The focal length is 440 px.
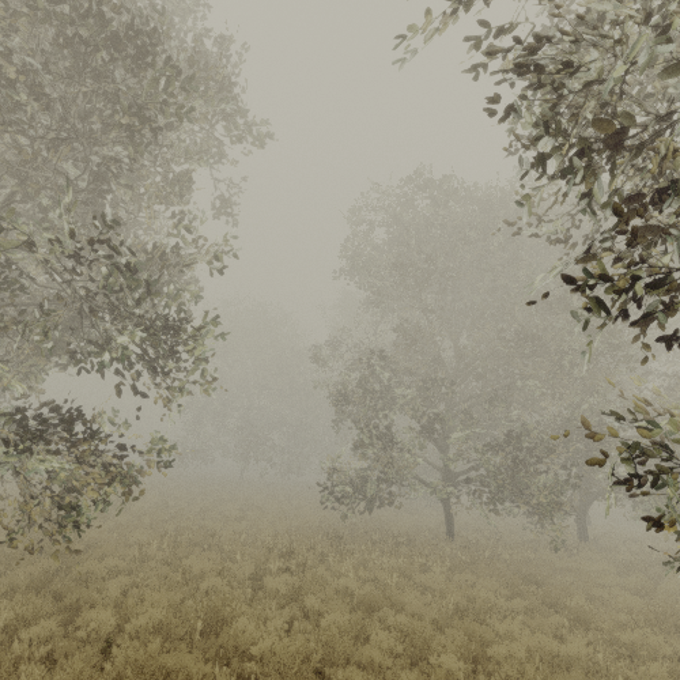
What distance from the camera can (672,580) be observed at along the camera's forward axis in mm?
13172

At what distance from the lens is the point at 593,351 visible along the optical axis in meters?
14.7

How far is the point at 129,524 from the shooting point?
13508mm

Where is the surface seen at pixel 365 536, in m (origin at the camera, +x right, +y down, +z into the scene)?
(0.84, 7.24, 15.78)

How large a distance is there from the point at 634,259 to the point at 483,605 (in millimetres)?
8307

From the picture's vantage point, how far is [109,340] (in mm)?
7059

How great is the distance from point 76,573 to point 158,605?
2.52 metres

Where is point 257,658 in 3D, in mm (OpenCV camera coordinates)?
(-1162, 4433, 5776)

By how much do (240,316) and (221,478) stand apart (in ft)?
51.4

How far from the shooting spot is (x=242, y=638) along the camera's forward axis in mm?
5937

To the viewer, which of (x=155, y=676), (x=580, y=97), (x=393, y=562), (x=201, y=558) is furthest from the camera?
(x=393, y=562)

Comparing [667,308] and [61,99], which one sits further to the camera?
[61,99]

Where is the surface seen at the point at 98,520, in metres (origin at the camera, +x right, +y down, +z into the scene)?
(-8.11, 6.05, 13.65)

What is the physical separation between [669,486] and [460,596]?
7.36 meters

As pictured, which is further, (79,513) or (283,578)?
(283,578)

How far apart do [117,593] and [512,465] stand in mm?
11007

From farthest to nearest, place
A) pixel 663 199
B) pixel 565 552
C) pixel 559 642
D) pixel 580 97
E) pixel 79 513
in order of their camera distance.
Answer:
pixel 565 552
pixel 559 642
pixel 79 513
pixel 580 97
pixel 663 199

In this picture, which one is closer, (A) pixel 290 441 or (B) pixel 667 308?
(B) pixel 667 308

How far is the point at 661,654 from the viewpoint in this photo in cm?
747

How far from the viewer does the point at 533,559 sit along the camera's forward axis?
582 inches

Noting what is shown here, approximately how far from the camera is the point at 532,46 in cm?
273

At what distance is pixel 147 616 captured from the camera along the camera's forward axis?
610 cm

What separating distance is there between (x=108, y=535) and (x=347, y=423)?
944 inches
